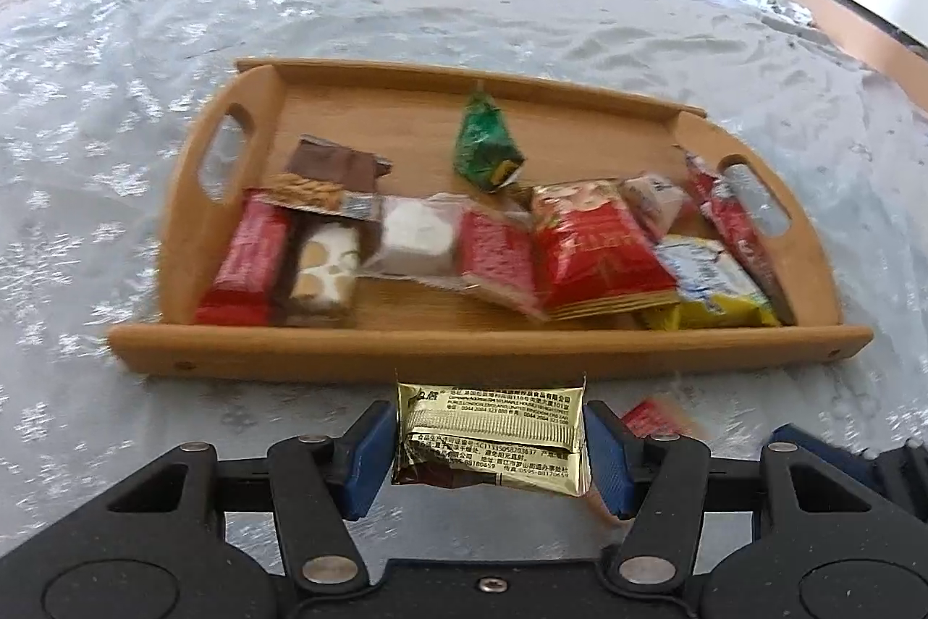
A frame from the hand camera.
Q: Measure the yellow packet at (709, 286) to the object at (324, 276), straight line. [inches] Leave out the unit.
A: 7
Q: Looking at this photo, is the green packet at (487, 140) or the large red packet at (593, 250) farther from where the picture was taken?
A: green packet
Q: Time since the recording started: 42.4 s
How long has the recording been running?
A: The recording has been running for 42.4 seconds.
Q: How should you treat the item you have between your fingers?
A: Hold it with a light, steady grip so that the wrapper and its contents aren't crushed.
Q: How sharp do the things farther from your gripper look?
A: Slightly blurry.
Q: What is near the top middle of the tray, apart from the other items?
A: It is a small green wrapped packet with a pointed top.
